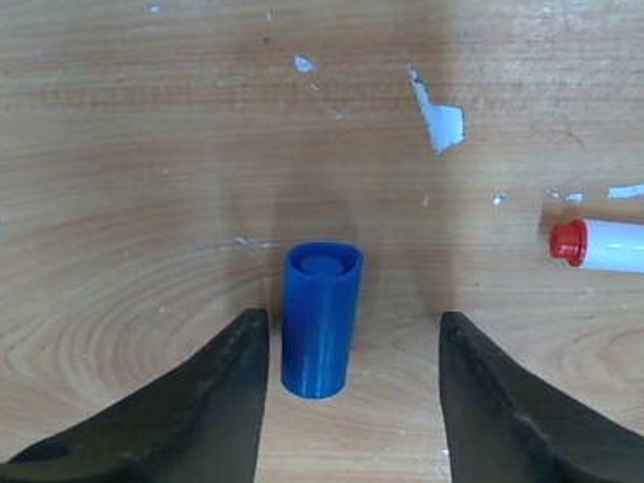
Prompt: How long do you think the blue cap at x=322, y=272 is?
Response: 3 cm

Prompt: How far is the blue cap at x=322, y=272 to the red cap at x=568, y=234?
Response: 5 cm

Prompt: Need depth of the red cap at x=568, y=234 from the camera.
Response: 14 cm

